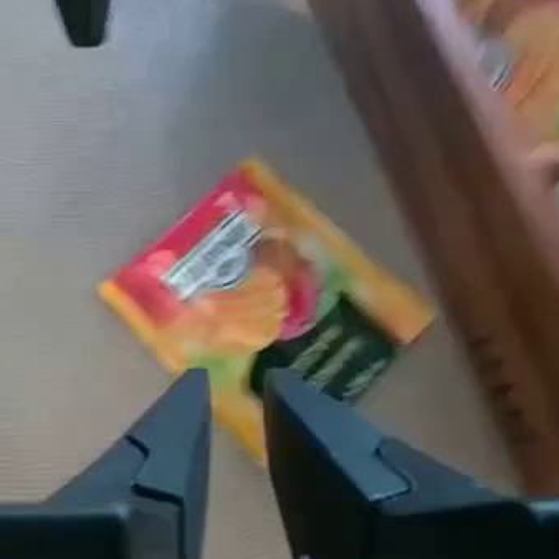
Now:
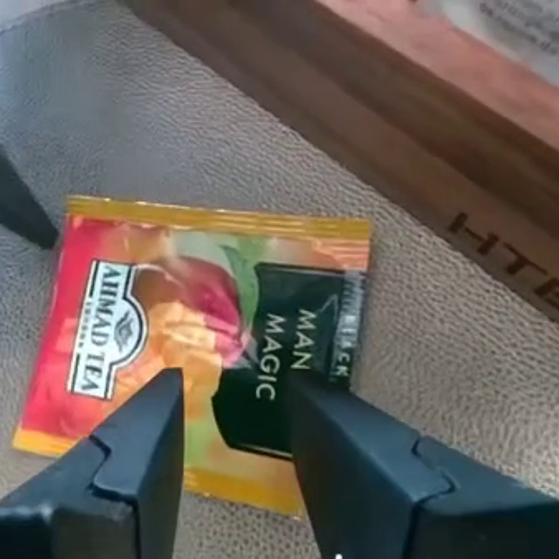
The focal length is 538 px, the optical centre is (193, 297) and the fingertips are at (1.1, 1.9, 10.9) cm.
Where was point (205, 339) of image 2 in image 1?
[278, 312]
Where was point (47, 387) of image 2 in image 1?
[149, 266]
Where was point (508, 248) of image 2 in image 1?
[505, 376]
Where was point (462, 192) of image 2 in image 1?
[499, 322]
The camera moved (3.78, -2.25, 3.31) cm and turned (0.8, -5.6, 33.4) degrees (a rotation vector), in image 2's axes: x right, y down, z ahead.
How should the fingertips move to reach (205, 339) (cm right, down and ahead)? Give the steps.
Same point in image 1: (278, 312)
Lens distortion: small
Corrected for the turn = (278, 312) rotated by (-0.8, 5.6, -33.4) degrees = (326, 254)
Shift in x = 326 - 205 = 121 px
Pixels from centre = 326 - 193 = 133 px
Depth = (focal length × move right - pixels from centre × move ahead) / shift = (538 × 3.78 - 133 × 3.31) / 121 = (2033.64 - 440.23) / 121 = 1593.41 / 121 = 13.2 cm
Right of the camera = (x - centre x) × depth / focal length = (205 - 193) × 13.2 / 538 = 0.3 cm
Down from the camera = (y - centre y) × depth / focal length = (339 - 297) × 13.2 / 538 = 1.0 cm
From the fingertips = (right, down, depth) - fingertips = (0.3, 1.0, 13.2) - (1.1, 1.9, 10.9) = (-0.8, -0.9, 2.3) cm
Is that point where the fingertips would close? no
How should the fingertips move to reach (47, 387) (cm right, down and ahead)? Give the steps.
Same point in image 1: (149, 266)
Lens distortion: small
Corrected for the turn = (149, 266) rotated by (-0.8, 5.6, -33.4) degrees = (191, 288)
Shift in x = 191 - 47 = 144 px
Pixels from centre = 191 - 193 = -2 px
Depth = (focal length × move right - pixels from centre × move ahead) / shift = (538 × 3.78 - (-2) × 3.31) / 144 = (2033.64 - (-6.62)) / 144 = 2040.26 / 144 = 14.2 cm
Right of the camera = (x - centre x) × depth / focal length = (47 - 193) × 14.2 / 538 = -3.9 cm
Down from the camera = (y - centre y) × depth / focal length = (387 - 297) × 14.2 / 538 = 2.4 cm
From the fingertips = (right, down, depth) - fingertips = (-3.9, 2.4, 14.2) - (1.1, 1.9, 10.9) = (-5.0, 0.5, 3.3) cm
Is that point where the fingertips would close? no
